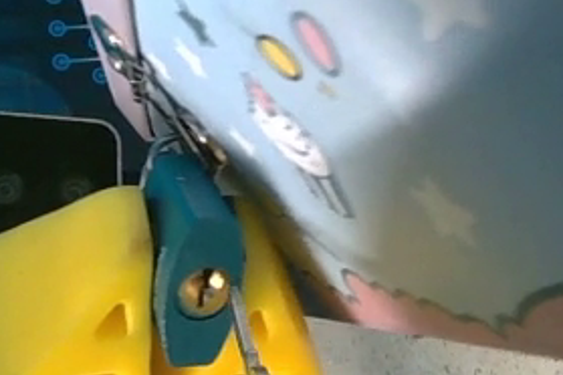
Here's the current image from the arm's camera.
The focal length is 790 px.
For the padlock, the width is 1.3 cm.
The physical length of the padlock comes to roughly 3.2 cm.
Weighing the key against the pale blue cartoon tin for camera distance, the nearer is the pale blue cartoon tin.
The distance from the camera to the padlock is 11.2 cm.
